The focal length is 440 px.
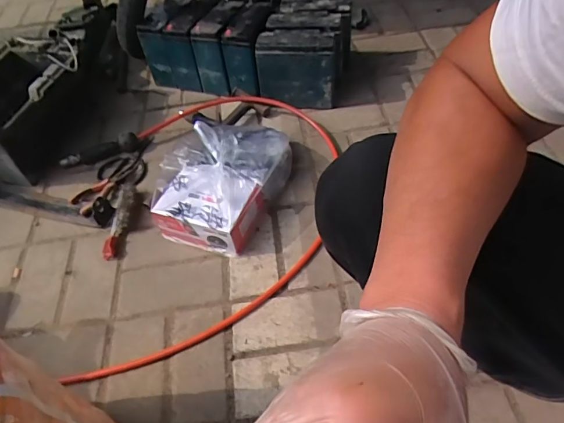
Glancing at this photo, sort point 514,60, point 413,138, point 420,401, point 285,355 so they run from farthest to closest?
point 285,355 > point 413,138 > point 514,60 > point 420,401

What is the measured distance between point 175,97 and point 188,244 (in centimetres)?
44.9

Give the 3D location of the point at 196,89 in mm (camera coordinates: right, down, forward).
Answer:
(-214, -306, 1104)

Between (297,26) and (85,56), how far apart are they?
0.51m

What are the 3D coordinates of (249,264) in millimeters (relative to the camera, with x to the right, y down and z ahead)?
(-59, 97, 804)

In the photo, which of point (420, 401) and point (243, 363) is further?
point (243, 363)

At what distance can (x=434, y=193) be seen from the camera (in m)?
0.27

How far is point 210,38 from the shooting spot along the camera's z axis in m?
0.97

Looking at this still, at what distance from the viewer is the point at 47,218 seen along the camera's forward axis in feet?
2.98

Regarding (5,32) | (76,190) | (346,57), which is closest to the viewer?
(76,190)

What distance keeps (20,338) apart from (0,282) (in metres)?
0.13

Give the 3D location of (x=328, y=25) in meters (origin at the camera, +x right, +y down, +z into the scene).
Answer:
(0.103, -0.413, 0.977)

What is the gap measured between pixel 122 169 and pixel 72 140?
141mm

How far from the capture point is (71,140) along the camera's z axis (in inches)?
38.53

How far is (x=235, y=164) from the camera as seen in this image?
80.9cm

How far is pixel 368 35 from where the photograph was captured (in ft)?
4.04

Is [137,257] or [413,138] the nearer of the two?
[413,138]

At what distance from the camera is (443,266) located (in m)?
0.23

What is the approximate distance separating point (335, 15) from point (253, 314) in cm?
69.9

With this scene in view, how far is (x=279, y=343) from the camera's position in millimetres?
706

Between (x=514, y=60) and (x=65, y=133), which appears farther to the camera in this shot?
(x=65, y=133)

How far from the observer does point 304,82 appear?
3.291 feet

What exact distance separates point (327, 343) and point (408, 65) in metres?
0.78
